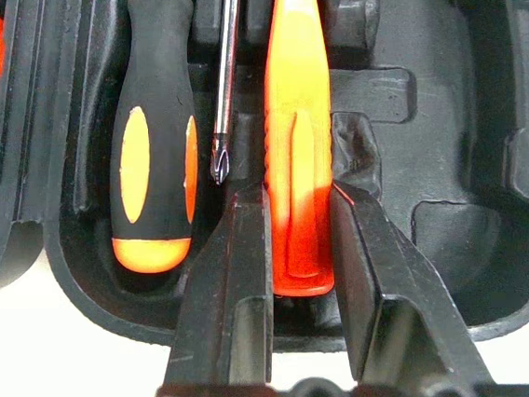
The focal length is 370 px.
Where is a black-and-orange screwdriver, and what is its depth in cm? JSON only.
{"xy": [152, 137], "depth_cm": 9.6}
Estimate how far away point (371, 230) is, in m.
0.073
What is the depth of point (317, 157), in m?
0.093
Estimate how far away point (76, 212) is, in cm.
9.4
